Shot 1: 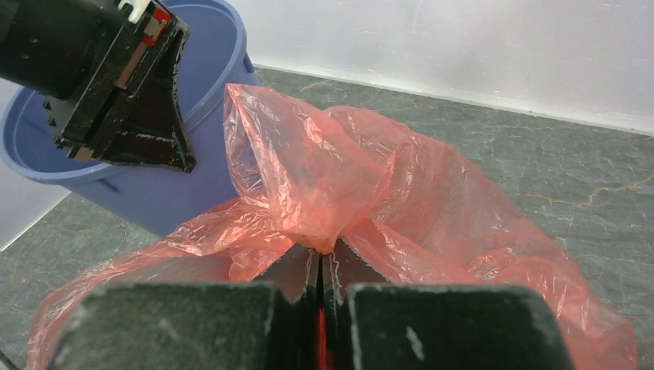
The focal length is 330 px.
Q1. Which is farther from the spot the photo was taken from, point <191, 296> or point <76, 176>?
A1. Point <76, 176>

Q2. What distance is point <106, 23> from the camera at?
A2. 0.172 m

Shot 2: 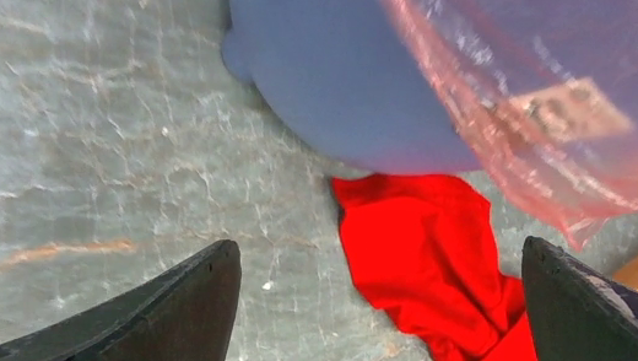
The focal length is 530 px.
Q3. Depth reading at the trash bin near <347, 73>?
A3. 0.234 m

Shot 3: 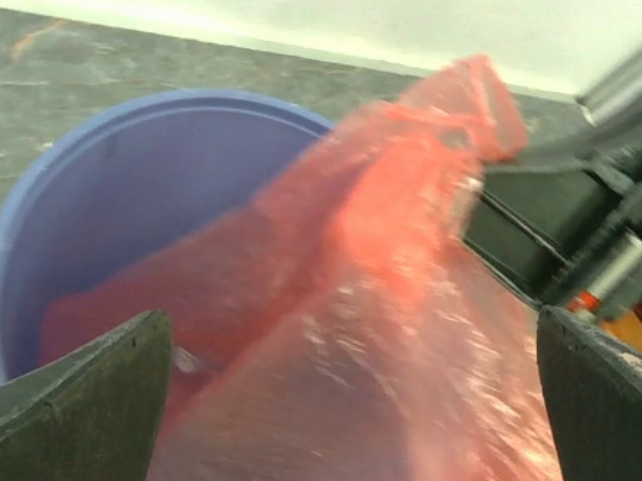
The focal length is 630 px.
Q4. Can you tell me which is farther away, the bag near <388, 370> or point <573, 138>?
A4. Point <573, 138>

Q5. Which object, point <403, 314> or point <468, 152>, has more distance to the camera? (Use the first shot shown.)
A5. Point <468, 152>

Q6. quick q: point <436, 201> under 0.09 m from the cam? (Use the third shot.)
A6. Nope

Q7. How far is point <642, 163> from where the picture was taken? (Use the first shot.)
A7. 0.484 m

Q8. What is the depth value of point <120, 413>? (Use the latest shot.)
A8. 0.118 m

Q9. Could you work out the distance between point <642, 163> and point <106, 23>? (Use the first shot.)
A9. 0.658 m

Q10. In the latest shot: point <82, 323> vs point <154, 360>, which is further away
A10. Point <82, 323>

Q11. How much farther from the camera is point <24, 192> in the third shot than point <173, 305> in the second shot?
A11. 0.174 m

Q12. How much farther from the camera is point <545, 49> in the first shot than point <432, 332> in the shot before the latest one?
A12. 0.159 m

